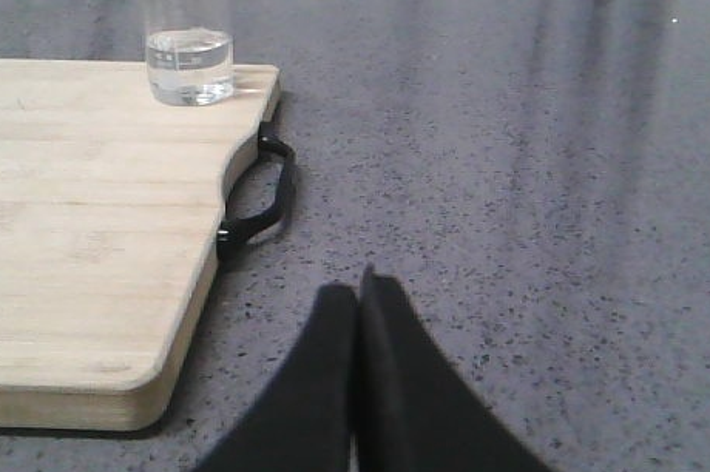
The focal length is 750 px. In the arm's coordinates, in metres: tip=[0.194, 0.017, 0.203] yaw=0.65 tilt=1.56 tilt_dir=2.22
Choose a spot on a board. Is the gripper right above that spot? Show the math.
Board: pixel (22, 224)
Going straight down, the gripper lands: below the picture
Error right in the picture ≈ -0.126 m
Error up in the picture ≈ 0.153 m
Picture right, in the arm's axes = (cos(yaw), sin(yaw)) = (cos(0.65), sin(0.65)) = (0.796, 0.605)
Picture up, in the arm's axes = (-sin(yaw), cos(yaw)) = (-0.605, 0.796)
Move = error right × picture right + error up × picture up = -0.126 × (0.796, 0.605) + 0.153 × (-0.605, 0.796) = (-0.193, 0.046) m
Target = tip + move = (0.194, 0.017) + (-0.193, 0.046) = (0.001, 0.063) m
Length of the move = √((-0.193)² + 0.046²) = 0.198 m
Lined up (within 0.02 m)? 0.198 ≥ 0.02, so no
